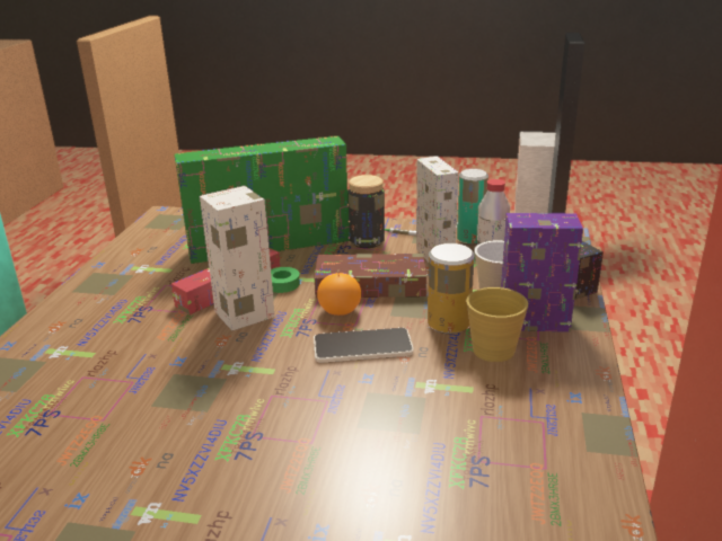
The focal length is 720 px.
In this image, which is closer: the jar at (366, 211) or the box at (238, 256)? Use a full sentence.
Checking the jar at (366, 211) against the box at (238, 256), the one with less depth is the box.
Guess how far the phone at (362, 345) is from the lens. Use a full sentence.
The distance between the camera and the phone at (362, 345) comes out to 104.3cm.
Distance from camera to pixel (325, 216): does it exceed 80cm?
yes
Checking: how far is pixel (522, 267) from my camera right now? Use a full sentence.
Pixel (522, 267) lies at roughly 103.4cm from the camera.
Depth of pixel (511, 309) from the viewer? Use a full sentence.
Relative to the camera, pixel (511, 309) sits at a depth of 103.3cm.
What's the as-the-crow-flies distance from the box at (238, 256) to the jar at (366, 211)? Use a full sentence.
The segment joining the box at (238, 256) and the jar at (366, 211) has a length of 32.9cm.
